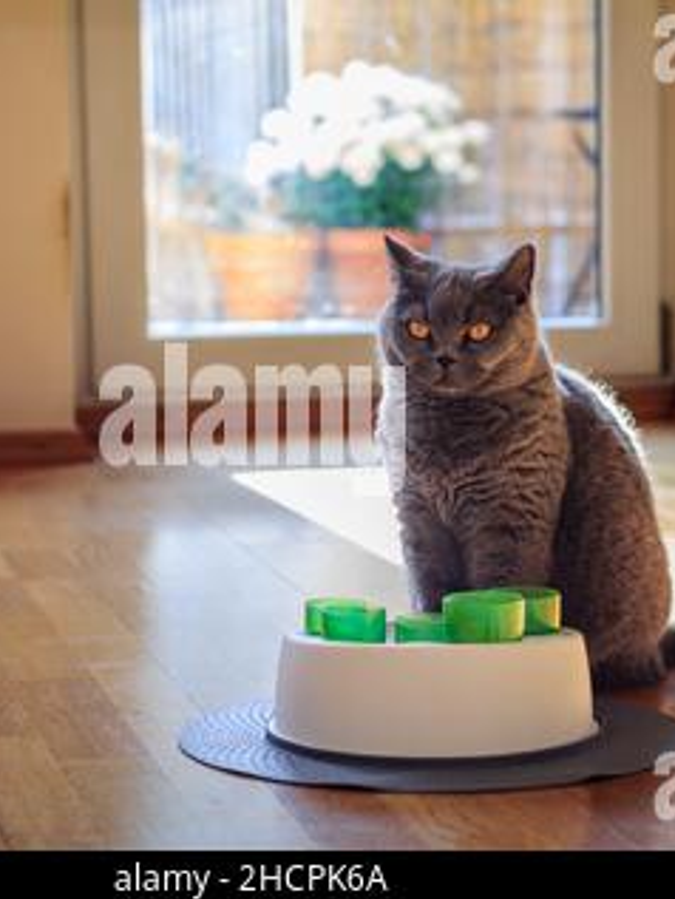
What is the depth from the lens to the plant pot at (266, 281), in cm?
520.3
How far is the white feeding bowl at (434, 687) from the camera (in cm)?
227.9
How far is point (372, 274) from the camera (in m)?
5.246
